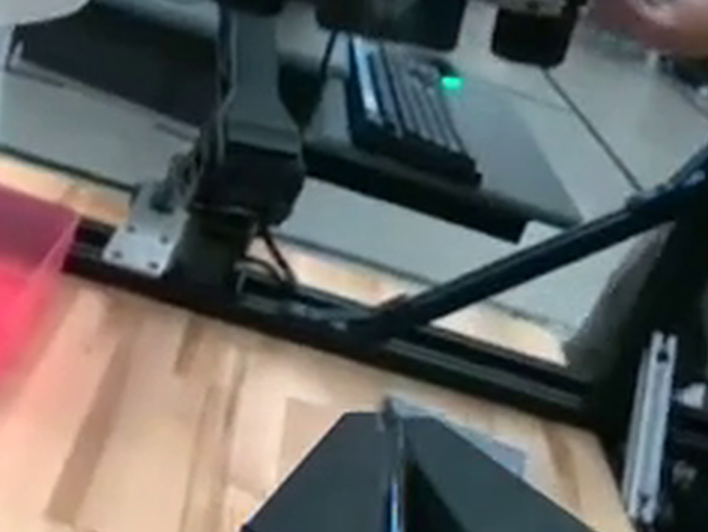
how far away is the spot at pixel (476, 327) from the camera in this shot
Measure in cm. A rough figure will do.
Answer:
roughly 83cm
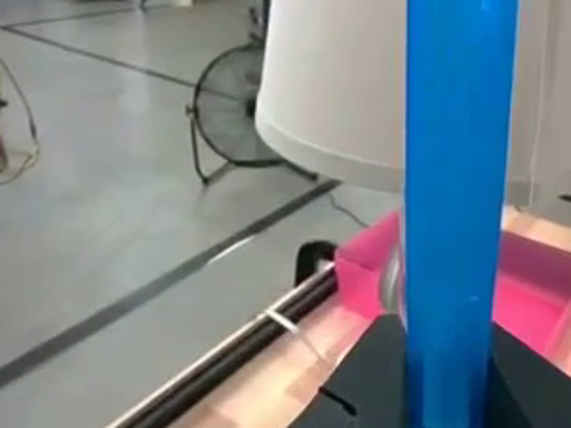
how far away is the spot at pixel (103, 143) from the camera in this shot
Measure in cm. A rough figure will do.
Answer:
roughly 330cm
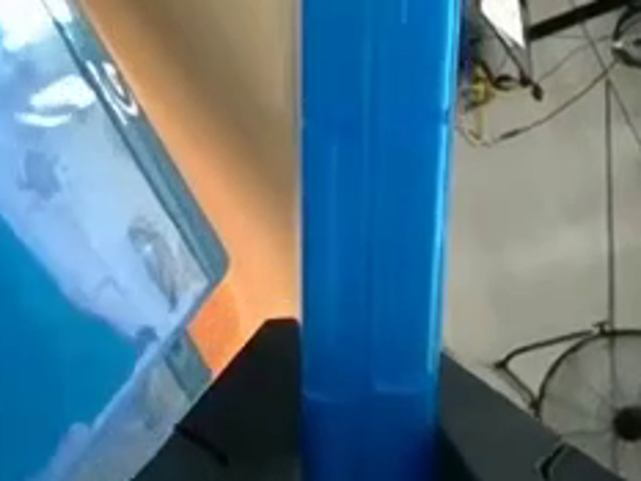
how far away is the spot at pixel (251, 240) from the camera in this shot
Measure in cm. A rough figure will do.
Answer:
roughly 32cm
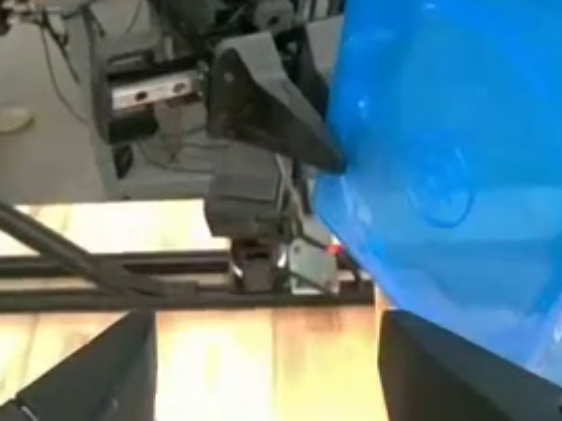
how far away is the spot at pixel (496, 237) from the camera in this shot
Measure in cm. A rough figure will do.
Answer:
roughly 24cm
